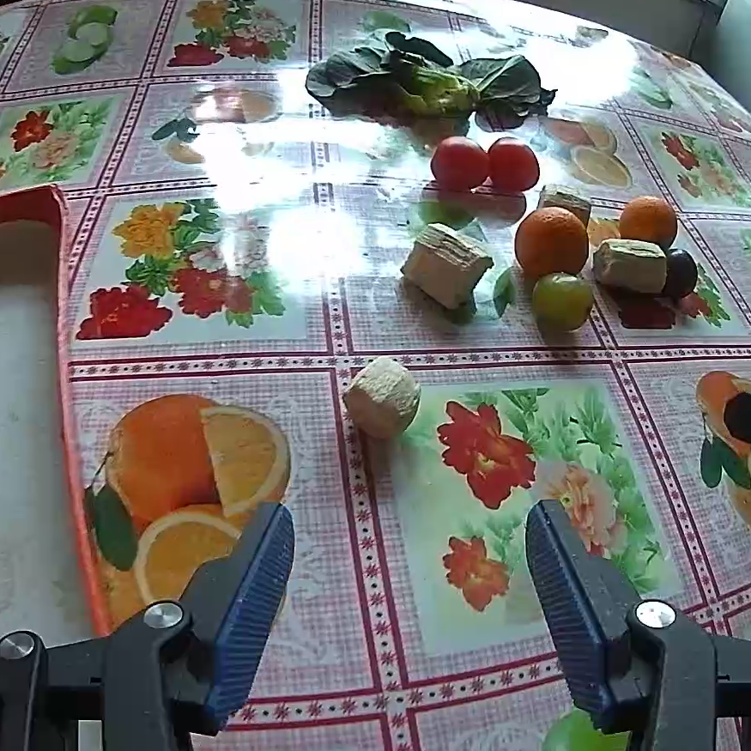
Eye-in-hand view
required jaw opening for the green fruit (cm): 3
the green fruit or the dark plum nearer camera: green fruit
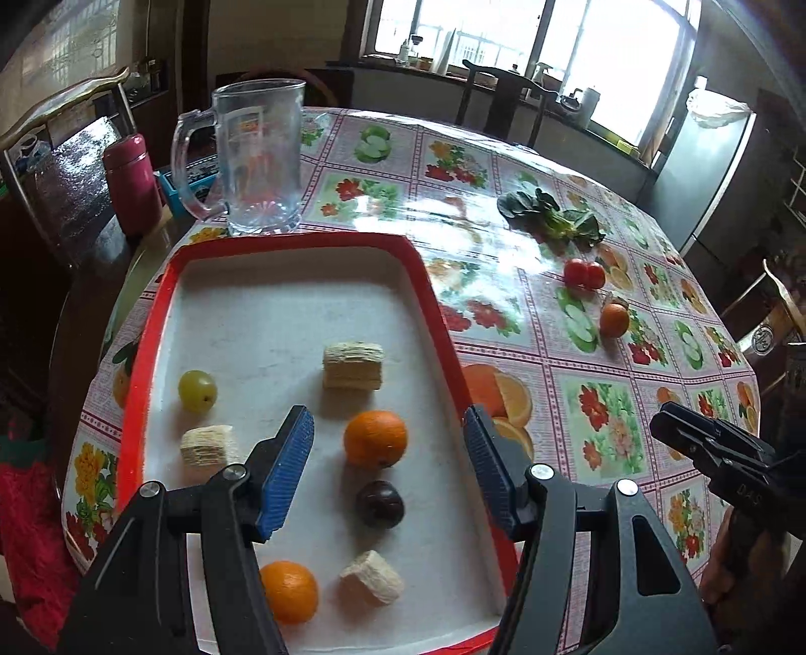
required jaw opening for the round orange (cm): 3
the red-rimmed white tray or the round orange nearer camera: round orange
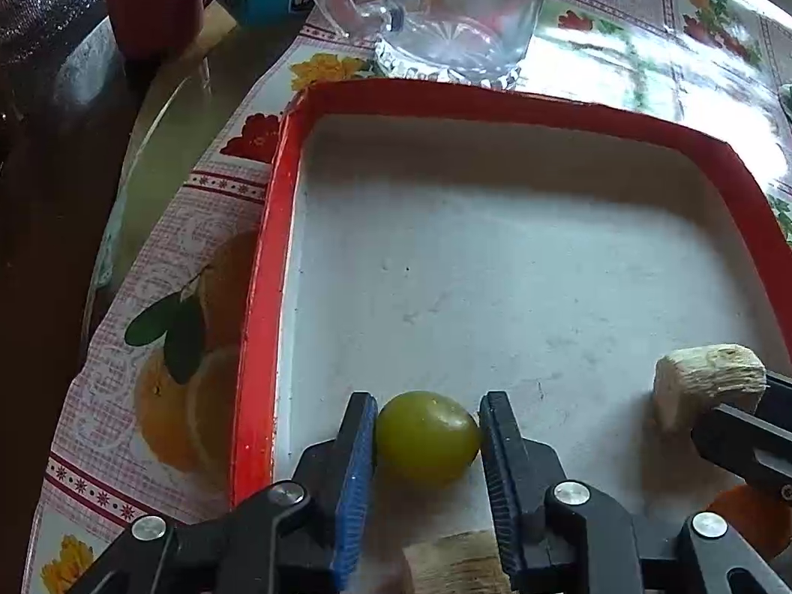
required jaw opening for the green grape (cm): 3
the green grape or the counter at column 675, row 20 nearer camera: green grape
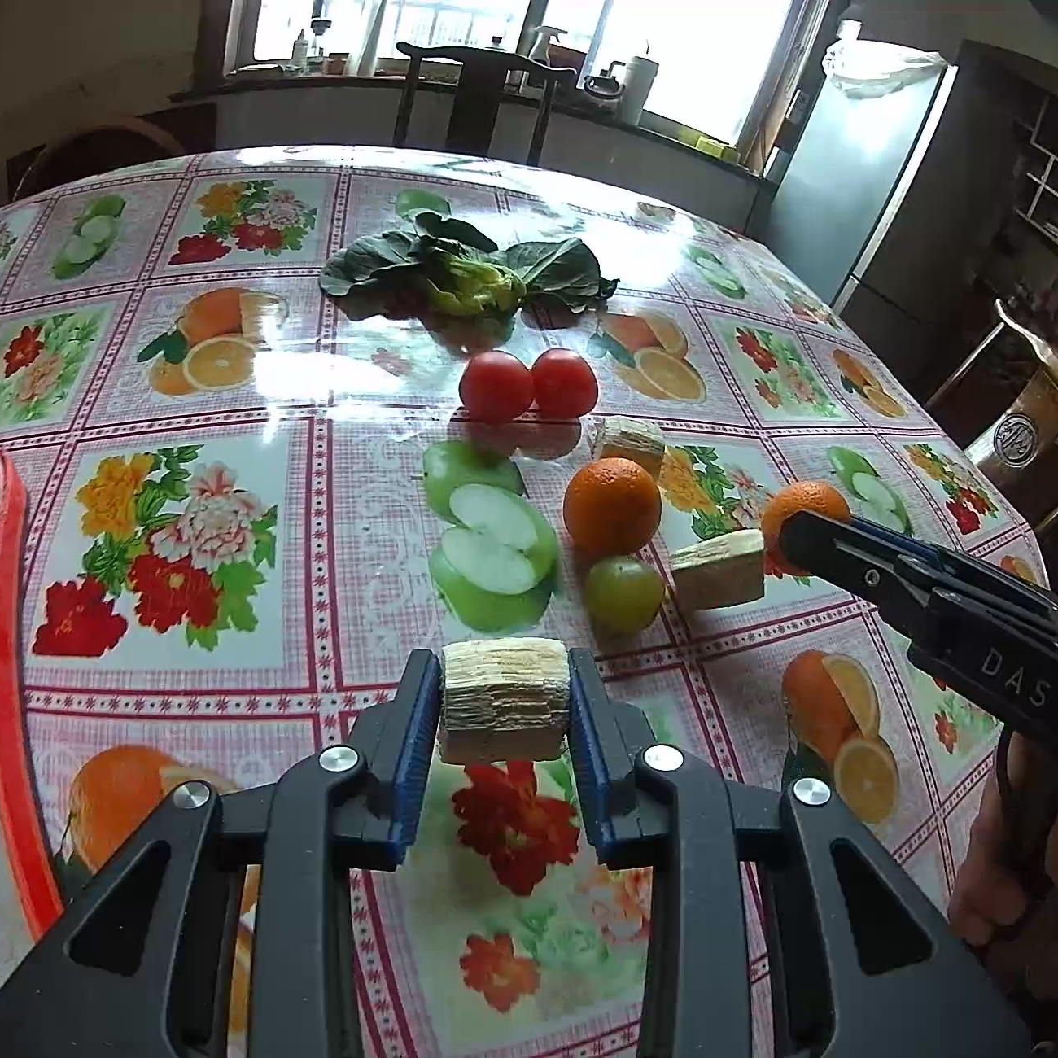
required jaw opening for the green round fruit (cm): 3
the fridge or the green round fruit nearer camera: green round fruit
